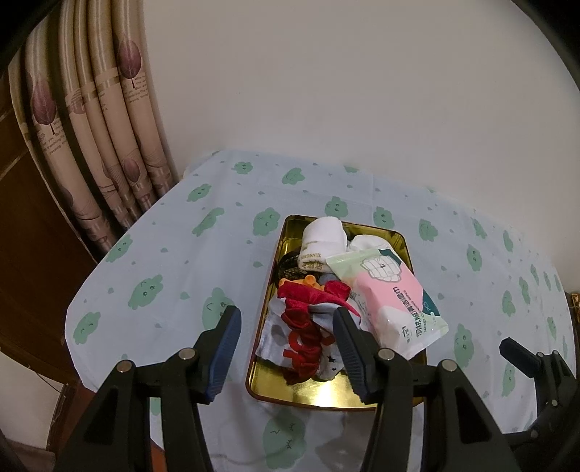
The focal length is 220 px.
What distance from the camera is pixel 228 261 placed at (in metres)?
0.32

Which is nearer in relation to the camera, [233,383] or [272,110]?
[233,383]

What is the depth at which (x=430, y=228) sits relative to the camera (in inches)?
14.93

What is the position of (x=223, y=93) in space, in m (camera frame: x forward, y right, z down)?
(0.456, -0.162, -0.408)

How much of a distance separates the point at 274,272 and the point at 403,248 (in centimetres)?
18.4

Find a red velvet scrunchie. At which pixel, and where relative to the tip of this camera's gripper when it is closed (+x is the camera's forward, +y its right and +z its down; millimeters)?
(300,337), offset (55, 13, 42)

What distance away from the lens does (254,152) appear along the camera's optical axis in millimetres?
551

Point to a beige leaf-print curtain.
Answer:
(90, 120)

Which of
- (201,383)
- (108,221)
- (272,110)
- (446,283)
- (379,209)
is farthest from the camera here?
(108,221)

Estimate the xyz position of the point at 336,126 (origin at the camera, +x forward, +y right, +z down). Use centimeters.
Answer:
(44.4, 11.6, -28.3)

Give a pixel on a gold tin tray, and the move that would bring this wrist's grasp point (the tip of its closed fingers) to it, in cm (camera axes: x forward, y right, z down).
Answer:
[311,395], offset (6.8, 2.7, 11.8)

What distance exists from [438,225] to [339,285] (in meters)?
0.35

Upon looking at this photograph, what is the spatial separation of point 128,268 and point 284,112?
46.7 cm

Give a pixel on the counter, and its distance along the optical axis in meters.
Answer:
(181,254), 0.322 meters

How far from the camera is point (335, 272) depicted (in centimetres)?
23.5

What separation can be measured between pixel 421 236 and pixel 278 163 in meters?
0.36

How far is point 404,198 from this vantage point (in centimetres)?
43.3

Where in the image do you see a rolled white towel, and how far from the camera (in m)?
(319,239), 0.265 m

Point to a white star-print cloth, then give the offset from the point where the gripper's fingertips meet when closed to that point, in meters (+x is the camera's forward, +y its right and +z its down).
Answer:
(272, 333), offset (0.060, -0.012, 0.040)

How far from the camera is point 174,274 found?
0.968 feet

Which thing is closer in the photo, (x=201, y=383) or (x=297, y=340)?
(x=201, y=383)

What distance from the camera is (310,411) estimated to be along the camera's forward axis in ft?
0.62

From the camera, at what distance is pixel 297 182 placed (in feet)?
1.51
